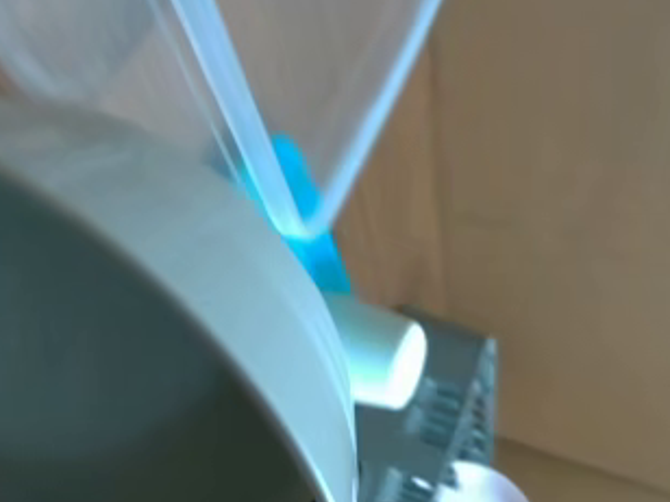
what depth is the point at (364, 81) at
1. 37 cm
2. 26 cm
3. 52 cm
2
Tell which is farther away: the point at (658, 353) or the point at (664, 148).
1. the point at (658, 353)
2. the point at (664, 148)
1
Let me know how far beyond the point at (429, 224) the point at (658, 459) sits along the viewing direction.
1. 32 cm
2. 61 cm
1
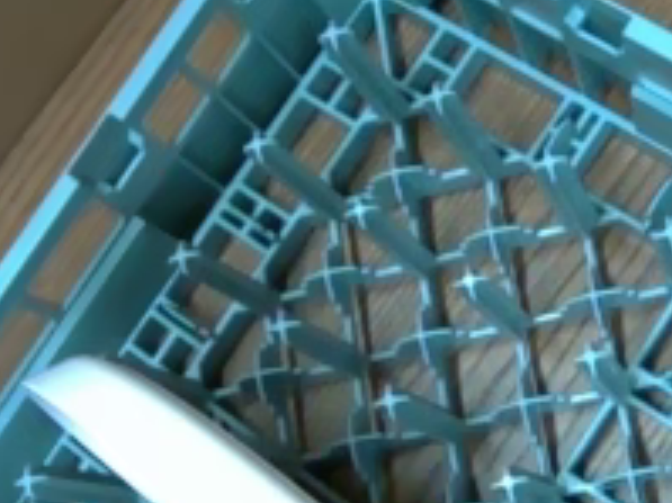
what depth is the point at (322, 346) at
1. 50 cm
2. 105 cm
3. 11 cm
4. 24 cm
1
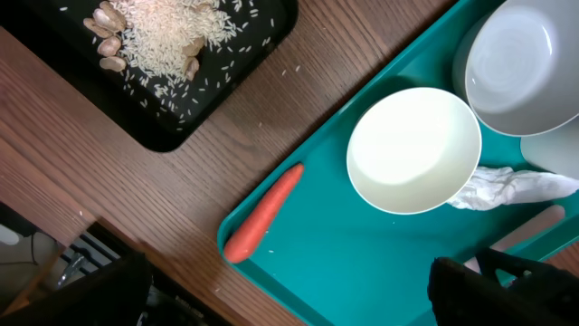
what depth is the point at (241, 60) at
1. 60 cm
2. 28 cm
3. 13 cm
2
